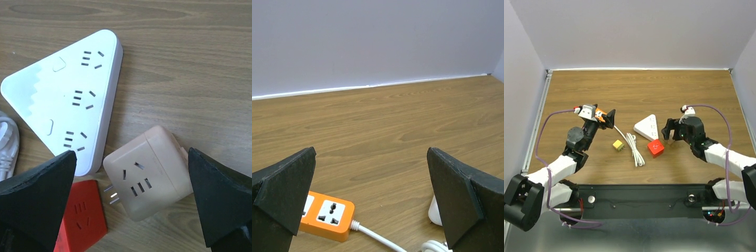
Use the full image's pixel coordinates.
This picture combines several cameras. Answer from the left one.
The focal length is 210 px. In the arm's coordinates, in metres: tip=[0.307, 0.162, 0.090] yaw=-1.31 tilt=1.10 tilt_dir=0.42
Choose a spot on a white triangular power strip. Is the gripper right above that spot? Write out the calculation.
White triangular power strip: at (69, 99)
Spot straight below the gripper: (135, 155)
Gap right in the image ≈ -0.075 m
Gap up in the image ≈ 0.058 m
Image right, in the arm's axes = (cos(yaw), sin(yaw)) = (cos(-1.31), sin(-1.31)) = (0.258, -0.966)
Image up, in the arm's axes = (-sin(yaw), cos(yaw)) = (0.966, 0.258)
Move = gap right * image right + gap up * image up = -0.075 * (0.258, -0.966) + 0.058 * (0.966, 0.258) = (0.037, 0.087) m
Goal = tip + move = (0.307, 0.162) + (0.037, 0.087) = (0.344, 0.249) m
Length of the move = sqrt(0.037^2 + 0.087^2) = 0.095 m
Lined up (within 0.02 m)? 0.095 >= 0.02, so no
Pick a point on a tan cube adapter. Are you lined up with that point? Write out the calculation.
Tan cube adapter: at (150, 176)
Spot straight below the gripper: (135, 155)
Gap right in the image ≈ 0.011 m
Gap up in the image ≈ -0.015 m
Image right, in the arm's axes = (cos(yaw), sin(yaw)) = (cos(-1.31), sin(-1.31)) = (0.258, -0.966)
Image up, in the arm's axes = (-sin(yaw), cos(yaw)) = (0.966, 0.258)
Move = gap right * image right + gap up * image up = 0.011 * (0.258, -0.966) + (-0.015) * (0.966, 0.258) = (-0.012, -0.014) m
Goal = tip + move = (0.307, 0.162) + (-0.012, -0.014) = (0.295, 0.148) m
Length of the move = sqrt((-0.012)^2 + (-0.014)^2) = 0.018 m
Lined up (within 0.02 m)? 0.018 < 0.02, so yes
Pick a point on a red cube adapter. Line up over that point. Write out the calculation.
Red cube adapter: at (79, 220)
Spot straight below the gripper: (135, 155)
Gap right in the image ≈ -0.057 m
Gap up in the image ≈ -0.054 m
Image right, in the arm's axes = (cos(yaw), sin(yaw)) = (cos(-1.31), sin(-1.31)) = (0.258, -0.966)
Image up, in the arm's axes = (-sin(yaw), cos(yaw)) = (0.966, 0.258)
Move = gap right * image right + gap up * image up = -0.057 * (0.258, -0.966) + (-0.054) * (0.966, 0.258) = (-0.067, 0.041) m
Goal = tip + move = (0.307, 0.162) + (-0.067, 0.041) = (0.240, 0.203) m
Length of the move = sqrt((-0.067)^2 + 0.041^2) = 0.079 m
Lined up to begin with (within 0.02 m)? 0.079 >= 0.02, so no
